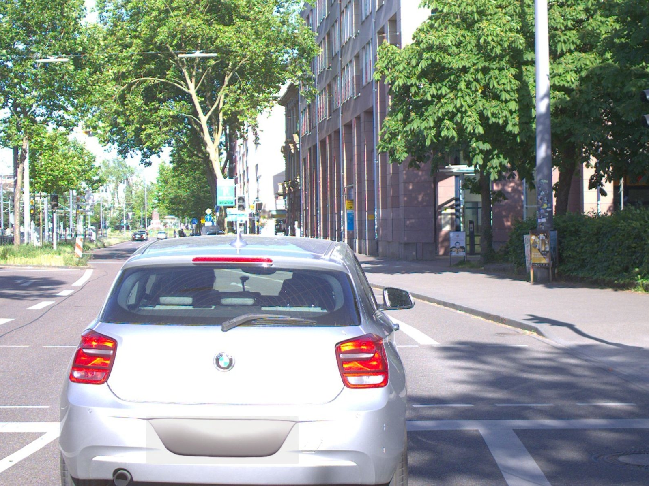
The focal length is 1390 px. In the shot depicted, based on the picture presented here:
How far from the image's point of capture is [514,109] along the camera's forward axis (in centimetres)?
3537

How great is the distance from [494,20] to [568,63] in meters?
2.28

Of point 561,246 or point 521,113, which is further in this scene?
point 521,113

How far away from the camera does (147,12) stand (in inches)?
3114

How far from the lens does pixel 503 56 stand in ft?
123

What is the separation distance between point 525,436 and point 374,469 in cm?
384

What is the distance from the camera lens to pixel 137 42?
259 feet

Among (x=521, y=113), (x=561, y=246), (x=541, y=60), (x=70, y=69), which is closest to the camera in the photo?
(x=561, y=246)

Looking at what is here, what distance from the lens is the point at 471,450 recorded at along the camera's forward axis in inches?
371

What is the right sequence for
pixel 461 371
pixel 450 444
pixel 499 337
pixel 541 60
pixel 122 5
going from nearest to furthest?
pixel 450 444 < pixel 461 371 < pixel 499 337 < pixel 541 60 < pixel 122 5

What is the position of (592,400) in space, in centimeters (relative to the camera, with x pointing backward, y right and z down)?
(-1227, 236, 138)

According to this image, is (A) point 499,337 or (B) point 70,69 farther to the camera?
(B) point 70,69

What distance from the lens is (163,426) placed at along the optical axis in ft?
20.8

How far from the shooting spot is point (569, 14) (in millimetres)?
35402

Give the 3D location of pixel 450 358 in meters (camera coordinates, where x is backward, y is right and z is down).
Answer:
(-16.12, 1.46, 1.33)

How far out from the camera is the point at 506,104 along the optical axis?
116 feet

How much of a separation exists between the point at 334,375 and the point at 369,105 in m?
68.2

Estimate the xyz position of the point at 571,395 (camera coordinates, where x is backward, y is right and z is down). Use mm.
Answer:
(-12614, 2233, 1374)

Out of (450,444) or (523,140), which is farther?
(523,140)

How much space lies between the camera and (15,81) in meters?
59.6

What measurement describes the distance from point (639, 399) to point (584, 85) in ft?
80.3

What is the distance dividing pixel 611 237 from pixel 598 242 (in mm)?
712

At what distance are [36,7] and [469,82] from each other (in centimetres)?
2784
